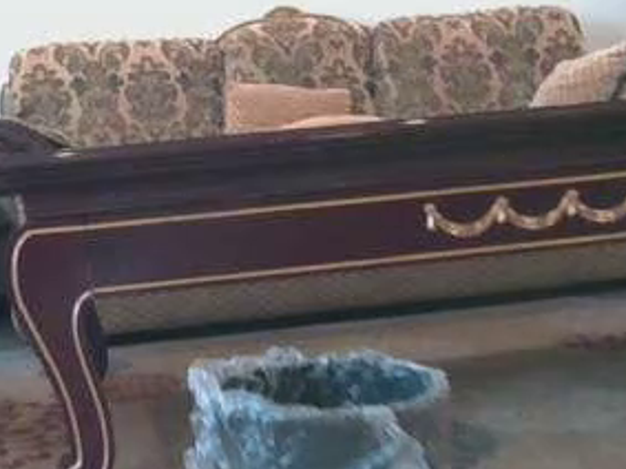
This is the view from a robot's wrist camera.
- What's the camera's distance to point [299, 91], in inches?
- 122.1 in.
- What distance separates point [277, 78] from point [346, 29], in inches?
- 12.6 in.
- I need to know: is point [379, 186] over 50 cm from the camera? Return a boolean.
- True
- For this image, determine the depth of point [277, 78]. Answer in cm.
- 313.5 cm.
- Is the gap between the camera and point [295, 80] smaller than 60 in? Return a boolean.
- False
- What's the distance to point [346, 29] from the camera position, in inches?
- 128.1 in.
